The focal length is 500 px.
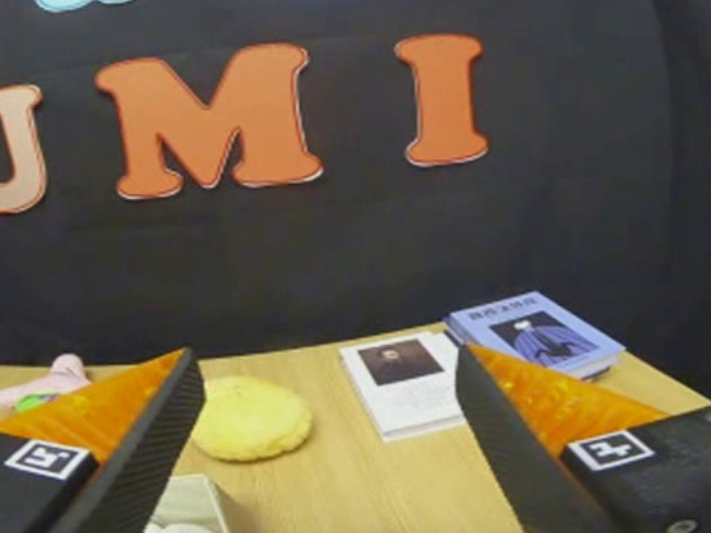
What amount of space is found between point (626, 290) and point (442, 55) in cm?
74.8

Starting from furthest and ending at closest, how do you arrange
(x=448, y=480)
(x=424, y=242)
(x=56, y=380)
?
(x=424, y=242), (x=56, y=380), (x=448, y=480)

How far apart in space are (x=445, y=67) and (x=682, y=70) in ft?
1.806

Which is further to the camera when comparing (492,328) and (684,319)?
(684,319)

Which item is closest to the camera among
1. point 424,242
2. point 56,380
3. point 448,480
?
point 448,480

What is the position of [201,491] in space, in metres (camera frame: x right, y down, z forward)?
(-0.153, 0.278, 0.457)

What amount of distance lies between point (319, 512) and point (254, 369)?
362 millimetres

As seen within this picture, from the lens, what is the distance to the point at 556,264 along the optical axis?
0.975m

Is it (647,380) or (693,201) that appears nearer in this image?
(647,380)

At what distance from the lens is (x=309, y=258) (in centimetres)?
85.4

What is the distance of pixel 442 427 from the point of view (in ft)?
2.177

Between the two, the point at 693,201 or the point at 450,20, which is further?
the point at 693,201

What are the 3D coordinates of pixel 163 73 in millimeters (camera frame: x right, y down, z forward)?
(-300, -337, 677)

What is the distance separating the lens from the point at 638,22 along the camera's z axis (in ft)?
2.637

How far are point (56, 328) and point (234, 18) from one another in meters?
0.711

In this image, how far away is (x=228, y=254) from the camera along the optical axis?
0.821 m

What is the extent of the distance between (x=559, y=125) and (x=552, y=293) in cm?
39.9

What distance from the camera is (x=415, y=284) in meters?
0.918

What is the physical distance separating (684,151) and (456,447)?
0.833 metres

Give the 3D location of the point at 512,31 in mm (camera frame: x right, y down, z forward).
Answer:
(292, -470, 766)

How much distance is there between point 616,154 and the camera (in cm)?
90.7

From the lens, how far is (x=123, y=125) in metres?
0.697

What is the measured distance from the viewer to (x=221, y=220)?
2.609 feet
